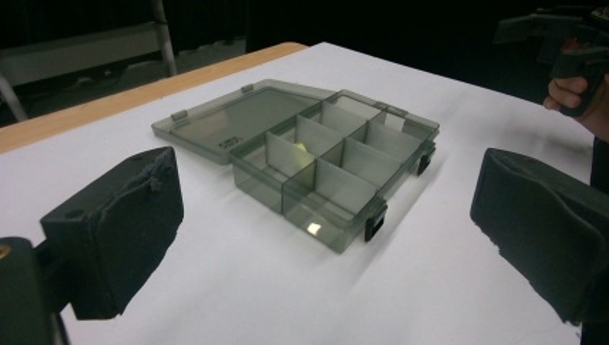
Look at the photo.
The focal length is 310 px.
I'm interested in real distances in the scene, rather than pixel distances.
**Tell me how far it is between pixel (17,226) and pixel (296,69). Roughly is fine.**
approx. 44 centimeters

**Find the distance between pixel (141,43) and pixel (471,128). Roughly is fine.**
approx. 178 centimeters

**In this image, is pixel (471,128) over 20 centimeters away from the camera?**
yes

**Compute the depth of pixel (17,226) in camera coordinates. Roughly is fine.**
approx. 25 centimeters

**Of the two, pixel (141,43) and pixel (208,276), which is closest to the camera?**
pixel (208,276)

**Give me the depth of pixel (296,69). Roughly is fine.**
approx. 56 centimeters

